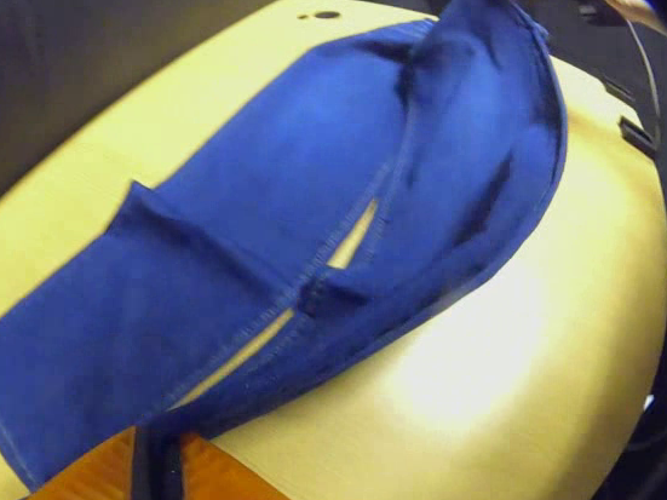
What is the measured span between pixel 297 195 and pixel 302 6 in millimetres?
613

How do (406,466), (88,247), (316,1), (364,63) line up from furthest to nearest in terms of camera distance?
(316,1), (364,63), (88,247), (406,466)

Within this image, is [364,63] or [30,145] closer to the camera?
[30,145]

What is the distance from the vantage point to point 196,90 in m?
0.450

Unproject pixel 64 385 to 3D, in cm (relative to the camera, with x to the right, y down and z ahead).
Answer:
(-18.9, 12.0, 21.9)

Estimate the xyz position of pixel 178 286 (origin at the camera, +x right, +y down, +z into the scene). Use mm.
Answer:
(-118, 32, 279)

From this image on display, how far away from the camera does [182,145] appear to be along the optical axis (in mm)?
384

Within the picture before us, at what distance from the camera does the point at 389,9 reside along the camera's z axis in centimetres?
72.4

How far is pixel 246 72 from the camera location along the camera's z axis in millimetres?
483

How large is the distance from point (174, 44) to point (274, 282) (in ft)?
1.424

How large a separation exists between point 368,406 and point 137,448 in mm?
166

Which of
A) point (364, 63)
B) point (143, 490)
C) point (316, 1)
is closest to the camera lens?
point (143, 490)

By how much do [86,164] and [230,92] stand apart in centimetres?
21.1

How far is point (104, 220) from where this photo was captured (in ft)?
1.040

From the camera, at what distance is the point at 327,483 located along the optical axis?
0.204 m

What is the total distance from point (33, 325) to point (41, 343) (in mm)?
24

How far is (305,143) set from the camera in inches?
15.07

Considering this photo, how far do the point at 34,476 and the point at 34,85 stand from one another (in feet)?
1.382

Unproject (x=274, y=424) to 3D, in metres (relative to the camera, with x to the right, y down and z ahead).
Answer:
(-0.028, 0.125, 0.225)

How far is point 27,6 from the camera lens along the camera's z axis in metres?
0.207

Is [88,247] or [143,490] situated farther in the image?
[88,247]

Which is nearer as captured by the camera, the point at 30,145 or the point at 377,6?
the point at 30,145

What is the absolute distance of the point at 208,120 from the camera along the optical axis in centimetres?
41.1
